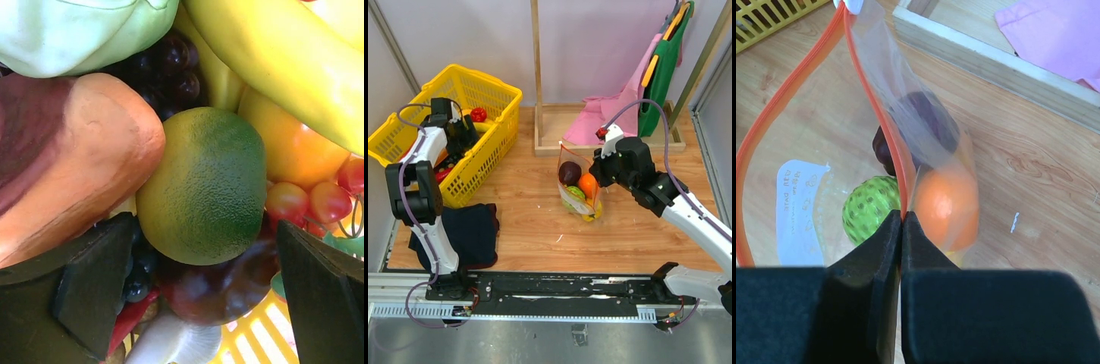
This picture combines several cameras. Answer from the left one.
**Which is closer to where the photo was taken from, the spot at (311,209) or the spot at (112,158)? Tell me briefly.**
The spot at (112,158), it seems.

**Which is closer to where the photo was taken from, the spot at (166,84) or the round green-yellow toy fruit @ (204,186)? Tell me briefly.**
The round green-yellow toy fruit @ (204,186), it seems.

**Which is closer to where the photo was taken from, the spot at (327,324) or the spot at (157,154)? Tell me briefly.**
The spot at (327,324), it seems.

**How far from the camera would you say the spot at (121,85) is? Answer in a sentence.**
That's 10.3 cm.

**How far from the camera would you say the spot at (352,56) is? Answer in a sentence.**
It's 10.7 cm away.

